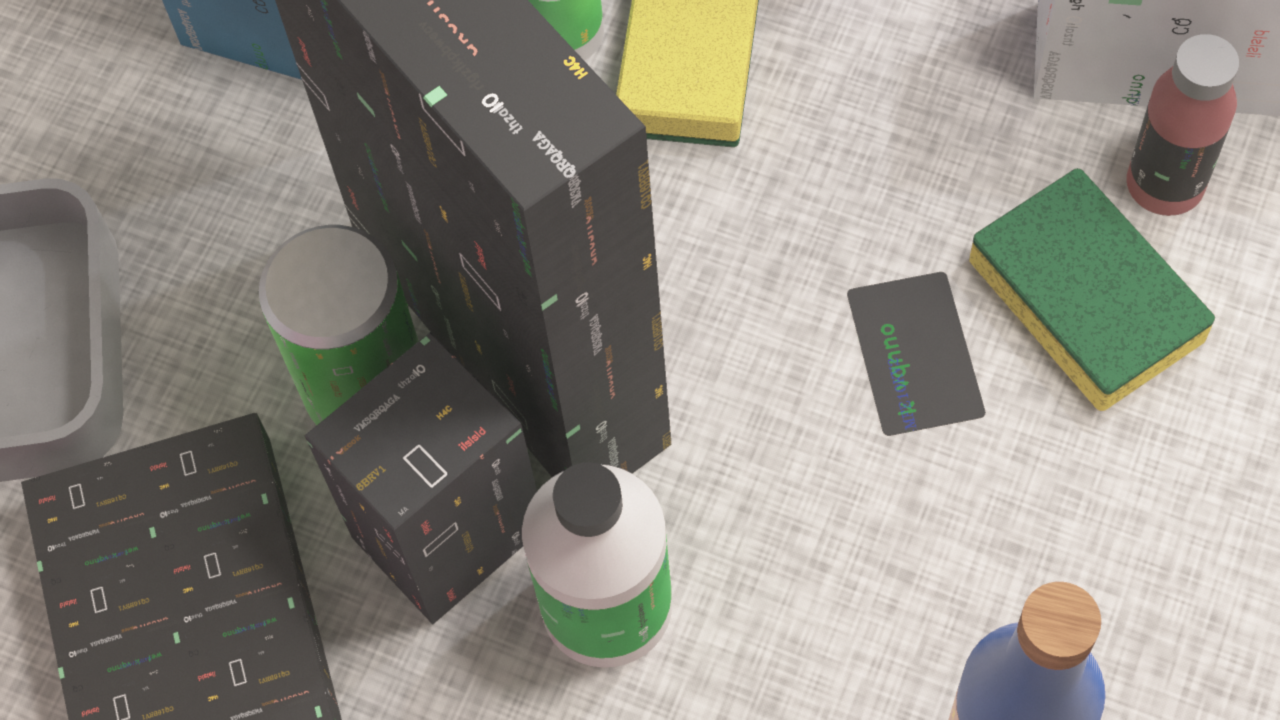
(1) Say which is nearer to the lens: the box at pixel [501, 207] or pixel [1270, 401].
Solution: box at pixel [501, 207]
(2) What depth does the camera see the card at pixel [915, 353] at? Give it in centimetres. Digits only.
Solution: 113.9
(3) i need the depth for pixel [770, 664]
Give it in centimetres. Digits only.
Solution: 107.3
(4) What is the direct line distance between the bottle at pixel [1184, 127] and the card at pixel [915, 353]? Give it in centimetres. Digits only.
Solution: 17.7
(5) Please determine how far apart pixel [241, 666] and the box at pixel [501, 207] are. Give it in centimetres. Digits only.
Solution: 31.4
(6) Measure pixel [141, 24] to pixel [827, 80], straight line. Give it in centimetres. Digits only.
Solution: 39.1
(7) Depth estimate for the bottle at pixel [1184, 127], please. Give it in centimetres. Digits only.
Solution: 109.2
